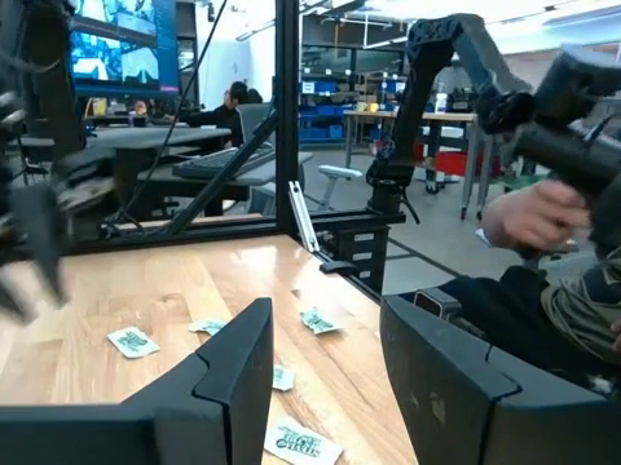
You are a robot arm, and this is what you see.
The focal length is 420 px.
Q: camera to the spot at pixel 471,196 distance pls
1: 4.264 m 2: 8.745 m
A: 1
Q: Work out how far the spot at pixel 321,26 is from the camera's viewpoint.
1: 7.085 m 2: 4.923 m
A: 2
Q: Depth to the spot at pixel 321,368, please.
1: 0.412 m 2: 2.576 m 3: 0.759 m 4: 1.399 m
A: 1
Q: How far is the spot at pixel 145,27 from where the picture was taken?
1: 0.990 m 2: 1.947 m 3: 1.388 m
A: 3
Q: 0.3 m: is the spot at pixel 141,261 farther than that from the camera?
1: Yes 2: No
A: 1
Q: Distance of the spot at pixel 137,225 from the lens?
1: 0.756 m 2: 1.456 m 3: 0.393 m
A: 1
